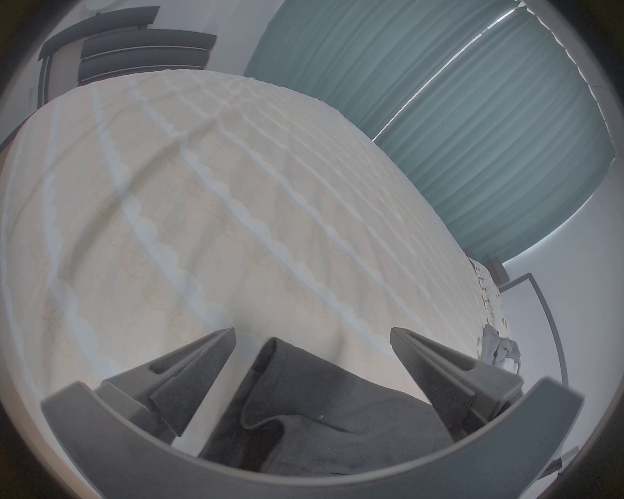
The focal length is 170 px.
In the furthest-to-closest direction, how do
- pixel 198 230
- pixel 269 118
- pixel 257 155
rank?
pixel 269 118
pixel 257 155
pixel 198 230

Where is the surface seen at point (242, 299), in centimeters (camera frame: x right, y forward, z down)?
(-5.0, 11.4, 3.7)

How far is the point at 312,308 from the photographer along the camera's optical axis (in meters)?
0.142

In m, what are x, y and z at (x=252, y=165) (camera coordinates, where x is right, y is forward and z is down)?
(-0.074, 0.190, -0.105)

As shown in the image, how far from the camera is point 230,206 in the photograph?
0.145m

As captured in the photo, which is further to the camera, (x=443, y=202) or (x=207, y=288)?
(x=443, y=202)

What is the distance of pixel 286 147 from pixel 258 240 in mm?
201

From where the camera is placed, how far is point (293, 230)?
17.5 cm

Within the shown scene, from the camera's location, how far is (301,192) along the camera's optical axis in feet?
0.709

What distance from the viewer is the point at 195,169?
14.1cm

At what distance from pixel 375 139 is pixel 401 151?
0.783ft

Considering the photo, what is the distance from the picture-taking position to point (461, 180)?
1.018 metres

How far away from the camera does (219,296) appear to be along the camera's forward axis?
0.349ft

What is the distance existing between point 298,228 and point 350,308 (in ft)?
0.327

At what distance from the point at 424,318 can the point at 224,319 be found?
294mm

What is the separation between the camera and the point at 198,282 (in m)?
0.102

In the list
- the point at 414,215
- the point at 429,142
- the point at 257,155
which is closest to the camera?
the point at 257,155

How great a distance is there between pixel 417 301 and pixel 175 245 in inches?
12.90

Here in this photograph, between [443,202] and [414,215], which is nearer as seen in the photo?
[414,215]

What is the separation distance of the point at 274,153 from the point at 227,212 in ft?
0.469

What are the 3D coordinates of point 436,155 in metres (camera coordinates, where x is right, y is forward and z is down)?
(0.980, 1.024, -0.740)

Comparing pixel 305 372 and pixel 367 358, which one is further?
pixel 367 358

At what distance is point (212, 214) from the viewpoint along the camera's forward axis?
0.431ft
